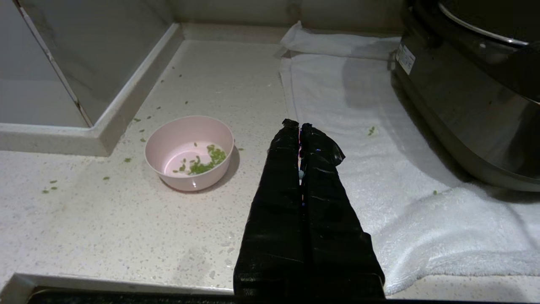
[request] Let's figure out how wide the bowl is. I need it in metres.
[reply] ~0.117 m
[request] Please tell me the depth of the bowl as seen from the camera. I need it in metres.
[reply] ~0.422 m
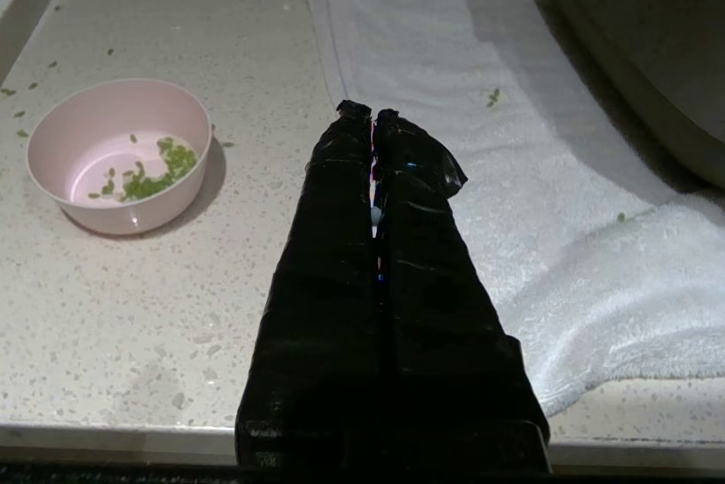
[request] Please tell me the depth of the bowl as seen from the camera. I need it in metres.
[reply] ~0.419 m
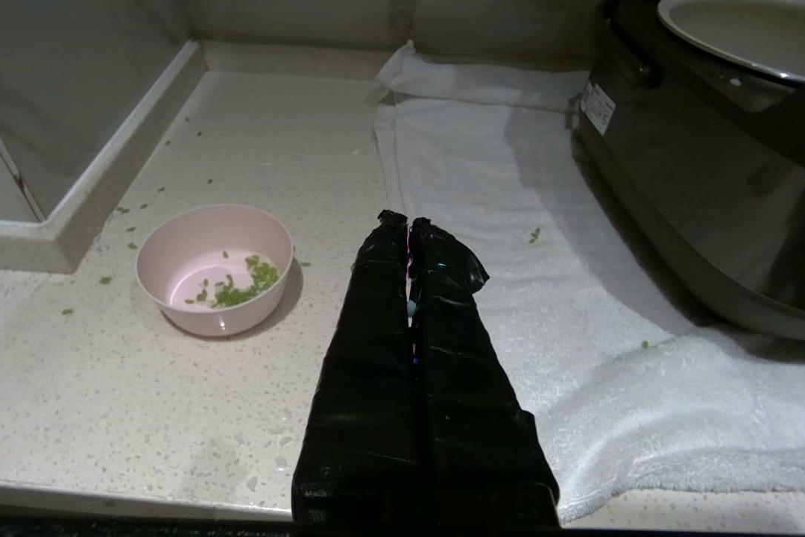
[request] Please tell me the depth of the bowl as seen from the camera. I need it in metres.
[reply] ~0.420 m
